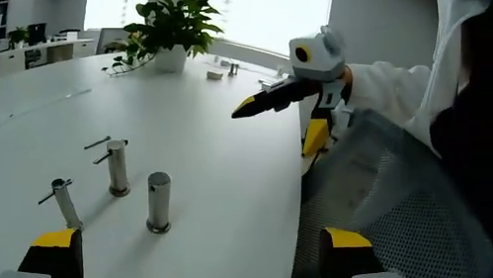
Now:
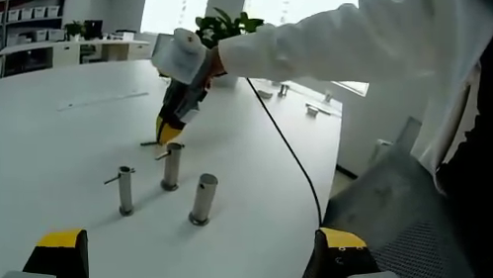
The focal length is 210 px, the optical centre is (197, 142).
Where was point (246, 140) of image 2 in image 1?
[200, 126]
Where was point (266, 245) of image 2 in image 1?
[241, 242]
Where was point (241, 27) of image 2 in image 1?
[184, 9]
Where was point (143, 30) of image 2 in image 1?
[87, 27]
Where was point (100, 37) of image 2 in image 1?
[44, 40]
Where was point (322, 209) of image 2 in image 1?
[295, 188]
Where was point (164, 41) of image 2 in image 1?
[107, 35]
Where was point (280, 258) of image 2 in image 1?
[260, 254]
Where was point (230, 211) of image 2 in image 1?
[193, 208]
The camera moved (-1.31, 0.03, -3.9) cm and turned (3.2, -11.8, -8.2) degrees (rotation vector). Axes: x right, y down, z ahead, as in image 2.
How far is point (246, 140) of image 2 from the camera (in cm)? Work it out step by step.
In image 1: (200, 126)
Lens distortion: small
With the camera's turn undone = (200, 126) rotated by (-3.2, 11.8, 8.2) degrees = (245, 141)
Shift in x = 245 − 246 = -1 px, too small to triangulate
Depth by eye ≈ 46.7 cm
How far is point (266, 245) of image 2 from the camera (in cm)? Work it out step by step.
In image 1: (241, 242)
Lens distortion: too large to triangulate
Depth by eye ≈ 22.3 cm
